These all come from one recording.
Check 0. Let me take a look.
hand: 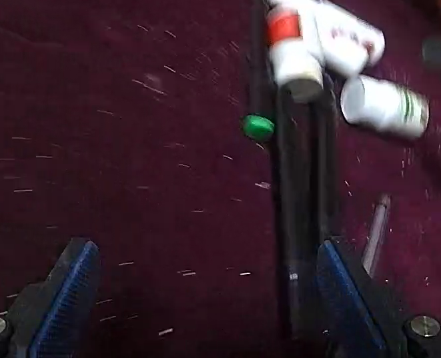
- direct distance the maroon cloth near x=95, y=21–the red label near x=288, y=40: 11.8 centimeters
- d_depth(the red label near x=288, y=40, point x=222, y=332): 7.4 centimeters
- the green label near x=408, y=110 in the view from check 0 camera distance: 25.5 centimeters
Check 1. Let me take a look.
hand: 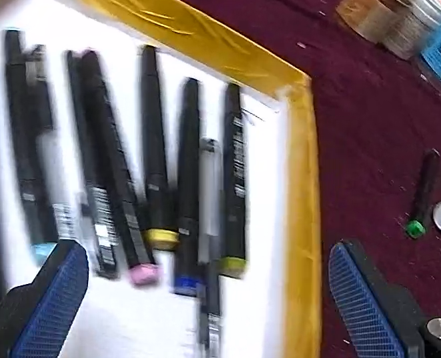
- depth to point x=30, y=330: 7.6 centimeters
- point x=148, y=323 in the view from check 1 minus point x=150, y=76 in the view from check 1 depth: -7.2 centimeters
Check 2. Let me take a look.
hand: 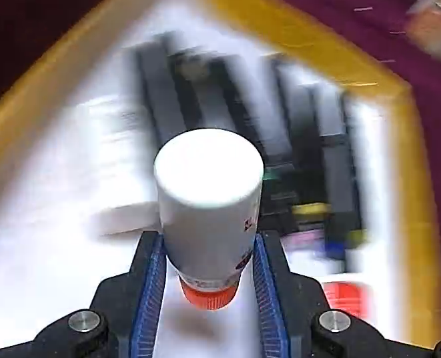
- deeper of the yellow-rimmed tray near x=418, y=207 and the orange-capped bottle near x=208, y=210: The yellow-rimmed tray
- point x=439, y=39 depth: 51.0 centimeters
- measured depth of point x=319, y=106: 29.5 centimeters
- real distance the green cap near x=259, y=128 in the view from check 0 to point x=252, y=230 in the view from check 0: 5.7 centimeters
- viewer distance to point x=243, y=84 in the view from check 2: 28.6 centimeters
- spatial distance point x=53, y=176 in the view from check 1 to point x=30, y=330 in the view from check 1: 12.0 centimeters
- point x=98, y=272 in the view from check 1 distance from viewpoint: 17.5 centimeters
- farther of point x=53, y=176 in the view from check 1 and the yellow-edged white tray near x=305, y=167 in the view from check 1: The yellow-edged white tray near x=305, y=167 in the view from check 1
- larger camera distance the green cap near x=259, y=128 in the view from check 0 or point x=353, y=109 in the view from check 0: Point x=353, y=109 in the view from check 0
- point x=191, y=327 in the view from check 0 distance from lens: 16.0 centimeters
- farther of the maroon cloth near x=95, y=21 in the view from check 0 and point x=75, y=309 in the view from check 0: The maroon cloth near x=95, y=21 in the view from check 0
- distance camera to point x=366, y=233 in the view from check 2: 25.5 centimeters
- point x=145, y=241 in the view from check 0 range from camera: 17.1 centimeters
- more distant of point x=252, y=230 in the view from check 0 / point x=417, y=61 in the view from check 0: Point x=417, y=61 in the view from check 0
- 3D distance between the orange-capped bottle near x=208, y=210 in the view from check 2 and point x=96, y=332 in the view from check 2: 3.7 centimeters
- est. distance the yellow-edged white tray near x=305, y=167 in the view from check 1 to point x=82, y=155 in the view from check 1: 12.6 centimeters
